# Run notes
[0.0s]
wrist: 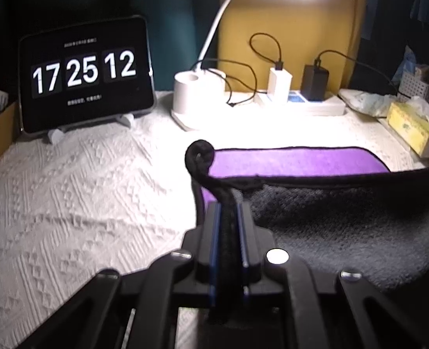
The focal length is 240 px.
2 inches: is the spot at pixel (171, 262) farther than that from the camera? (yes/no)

yes

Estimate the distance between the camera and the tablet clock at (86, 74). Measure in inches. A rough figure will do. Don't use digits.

thirteen inches

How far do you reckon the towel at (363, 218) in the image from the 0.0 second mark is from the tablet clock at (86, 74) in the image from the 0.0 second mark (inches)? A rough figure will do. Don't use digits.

seventeen inches

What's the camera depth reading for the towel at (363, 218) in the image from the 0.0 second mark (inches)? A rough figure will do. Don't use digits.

five inches

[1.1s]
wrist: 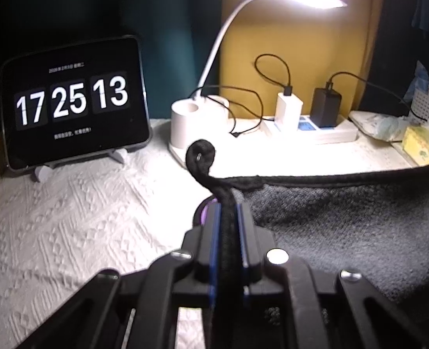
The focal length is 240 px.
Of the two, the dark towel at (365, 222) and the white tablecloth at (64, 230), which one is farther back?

the white tablecloth

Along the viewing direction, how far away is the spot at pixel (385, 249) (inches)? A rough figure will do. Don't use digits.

four inches

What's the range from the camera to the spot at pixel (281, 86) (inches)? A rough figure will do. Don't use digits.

sixteen inches

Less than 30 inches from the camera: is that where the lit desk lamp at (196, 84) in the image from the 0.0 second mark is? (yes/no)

yes

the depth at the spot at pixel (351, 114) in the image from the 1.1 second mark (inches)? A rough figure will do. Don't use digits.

eighteen inches

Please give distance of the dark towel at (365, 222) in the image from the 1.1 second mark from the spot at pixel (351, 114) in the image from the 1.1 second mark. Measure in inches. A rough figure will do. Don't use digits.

sixteen inches

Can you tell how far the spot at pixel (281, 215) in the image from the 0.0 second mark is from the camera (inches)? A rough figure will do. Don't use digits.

five inches

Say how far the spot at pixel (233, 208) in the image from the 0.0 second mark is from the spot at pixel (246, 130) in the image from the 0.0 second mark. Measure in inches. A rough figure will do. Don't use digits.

eleven inches

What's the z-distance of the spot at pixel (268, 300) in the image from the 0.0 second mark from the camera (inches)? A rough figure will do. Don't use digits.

three inches

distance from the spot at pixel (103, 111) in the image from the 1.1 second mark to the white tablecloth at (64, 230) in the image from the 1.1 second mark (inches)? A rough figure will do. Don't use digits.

seven inches

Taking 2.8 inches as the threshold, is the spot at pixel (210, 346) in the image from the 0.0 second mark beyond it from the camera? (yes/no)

yes

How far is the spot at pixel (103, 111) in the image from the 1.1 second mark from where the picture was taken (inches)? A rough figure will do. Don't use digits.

thirteen inches

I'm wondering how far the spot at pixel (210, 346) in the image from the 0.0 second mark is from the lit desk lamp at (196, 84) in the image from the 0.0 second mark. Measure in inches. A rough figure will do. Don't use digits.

fourteen inches

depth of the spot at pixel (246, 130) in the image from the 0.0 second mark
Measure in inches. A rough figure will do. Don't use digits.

fifteen inches

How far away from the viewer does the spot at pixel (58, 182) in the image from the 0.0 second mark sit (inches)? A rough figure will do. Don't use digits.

eleven inches

